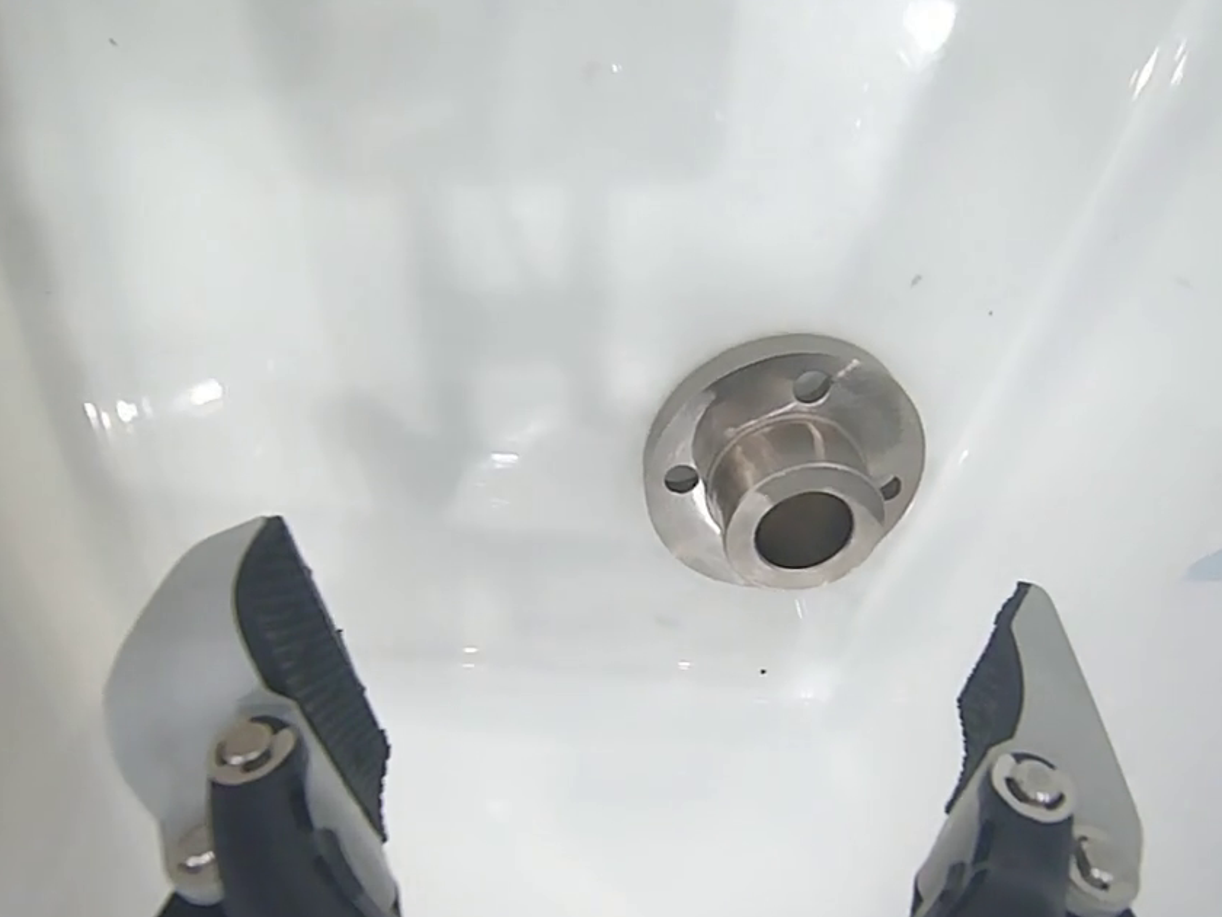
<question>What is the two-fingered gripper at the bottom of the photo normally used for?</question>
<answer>It is used for grasping and picking up objects.</answer>
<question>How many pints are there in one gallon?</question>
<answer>8 pints</answer>
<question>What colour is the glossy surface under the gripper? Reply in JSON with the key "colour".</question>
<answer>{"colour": "white"}</answer>
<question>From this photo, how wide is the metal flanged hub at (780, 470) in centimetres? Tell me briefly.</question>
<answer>The metal flanged hub at (780, 470): about 5.8 cm.</answer>
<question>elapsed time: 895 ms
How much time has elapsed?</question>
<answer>895 ms</answer>
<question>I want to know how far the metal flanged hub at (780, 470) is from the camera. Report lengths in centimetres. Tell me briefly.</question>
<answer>12.3 cm or so.</answer>
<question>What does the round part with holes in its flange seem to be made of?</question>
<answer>Shiny metal, perhaps steel</answer>
